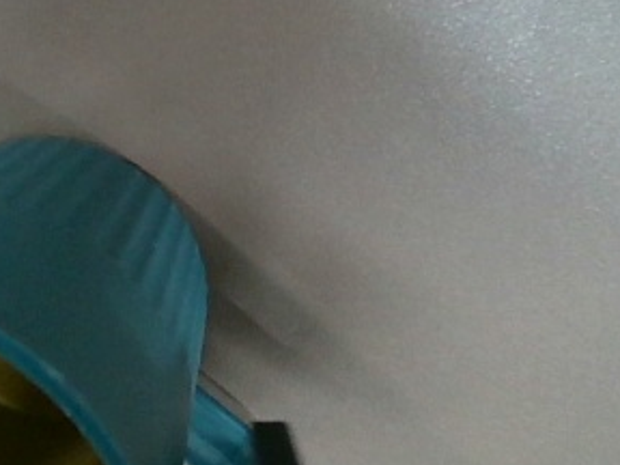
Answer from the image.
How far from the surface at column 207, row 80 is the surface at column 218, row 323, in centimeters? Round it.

approx. 6 cm

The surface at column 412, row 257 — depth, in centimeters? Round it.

approx. 20 cm

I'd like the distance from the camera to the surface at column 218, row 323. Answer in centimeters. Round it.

approx. 20 cm

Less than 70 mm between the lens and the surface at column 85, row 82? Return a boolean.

false

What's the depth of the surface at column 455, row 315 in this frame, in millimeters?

approx. 200 mm

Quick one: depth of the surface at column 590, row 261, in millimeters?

approx. 196 mm

